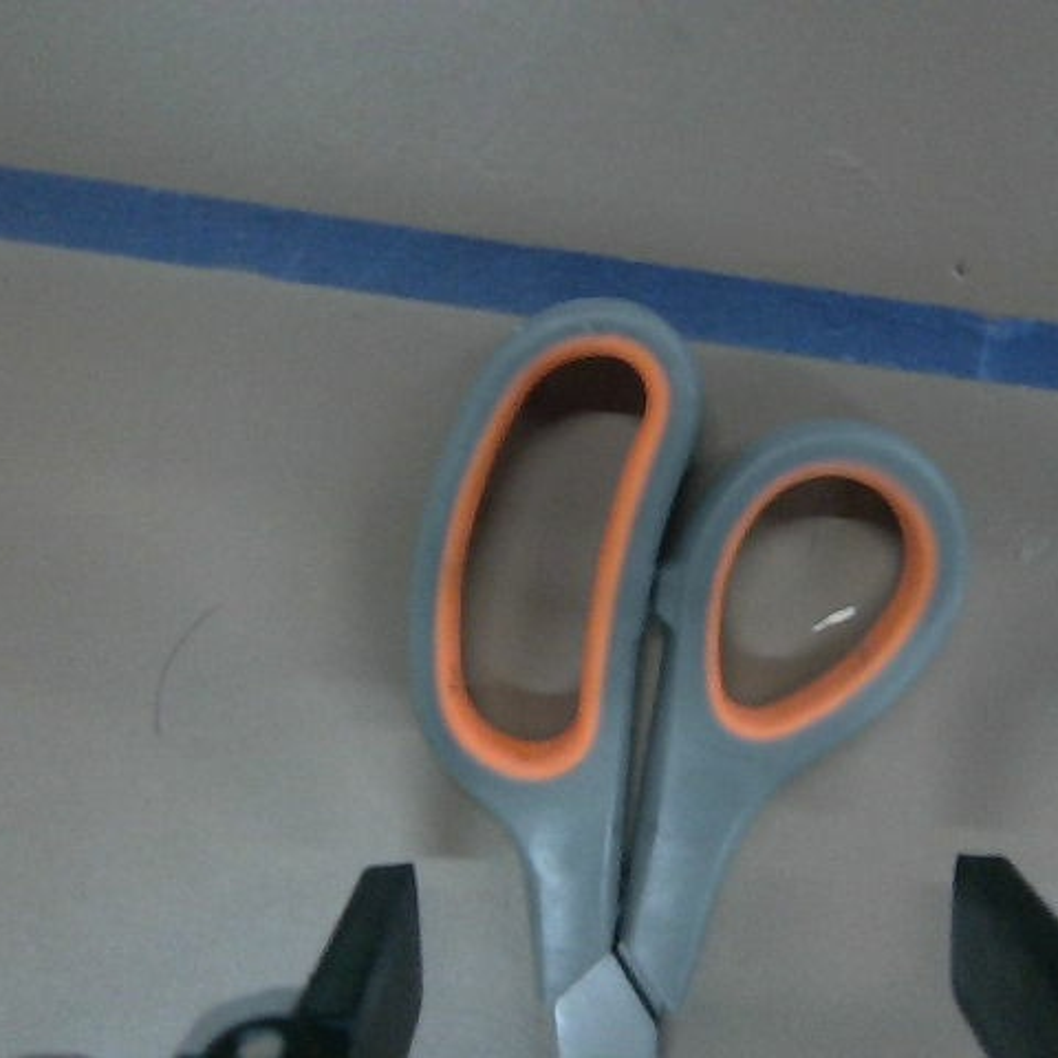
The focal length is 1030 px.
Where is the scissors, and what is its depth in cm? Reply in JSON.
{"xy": [622, 913], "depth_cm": 15.9}
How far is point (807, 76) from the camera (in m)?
0.146
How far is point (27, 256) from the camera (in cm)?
14.5
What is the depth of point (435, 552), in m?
0.151
